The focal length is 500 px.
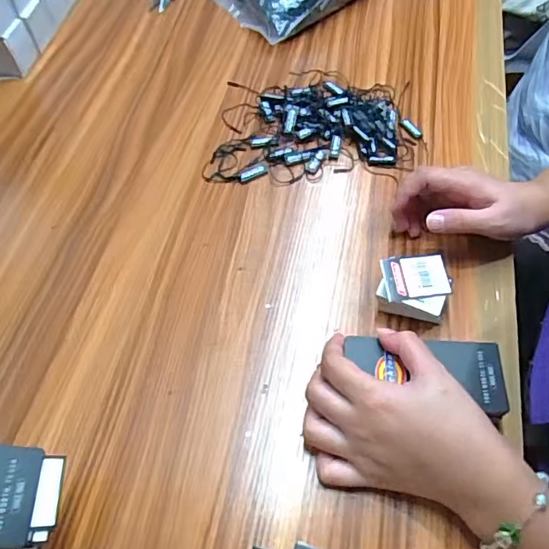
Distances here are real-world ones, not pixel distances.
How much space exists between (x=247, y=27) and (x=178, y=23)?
3.45 inches

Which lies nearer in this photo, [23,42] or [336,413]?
[336,413]

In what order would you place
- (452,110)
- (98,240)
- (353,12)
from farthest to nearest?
(353,12), (452,110), (98,240)

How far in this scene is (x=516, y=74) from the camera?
1241 mm

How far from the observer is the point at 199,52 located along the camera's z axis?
57.6cm

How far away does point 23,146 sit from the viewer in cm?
51.0

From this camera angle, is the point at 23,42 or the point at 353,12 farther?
the point at 353,12

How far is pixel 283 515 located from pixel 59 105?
44.1 centimetres

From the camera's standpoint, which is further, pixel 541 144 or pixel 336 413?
pixel 541 144

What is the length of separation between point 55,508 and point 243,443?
0.113 metres

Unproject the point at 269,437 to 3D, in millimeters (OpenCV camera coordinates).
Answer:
(-1, 110, 351)

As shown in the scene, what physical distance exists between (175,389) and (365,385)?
14.2 centimetres

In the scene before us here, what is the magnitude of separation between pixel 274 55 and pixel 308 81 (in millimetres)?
63

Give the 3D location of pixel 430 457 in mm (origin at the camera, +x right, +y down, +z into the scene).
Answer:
(92, 106, 288)

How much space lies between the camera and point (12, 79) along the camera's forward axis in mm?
549

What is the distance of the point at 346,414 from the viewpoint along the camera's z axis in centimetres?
31.3

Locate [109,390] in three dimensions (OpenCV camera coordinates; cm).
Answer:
(-11.1, 7.9, 37.1)

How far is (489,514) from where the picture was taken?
27.6 centimetres

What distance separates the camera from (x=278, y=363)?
37.9cm

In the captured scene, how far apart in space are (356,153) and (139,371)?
0.274 metres

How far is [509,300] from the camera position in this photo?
0.393m

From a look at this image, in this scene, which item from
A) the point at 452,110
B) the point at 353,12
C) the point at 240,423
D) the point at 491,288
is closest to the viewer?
the point at 240,423

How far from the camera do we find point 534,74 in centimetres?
96.2
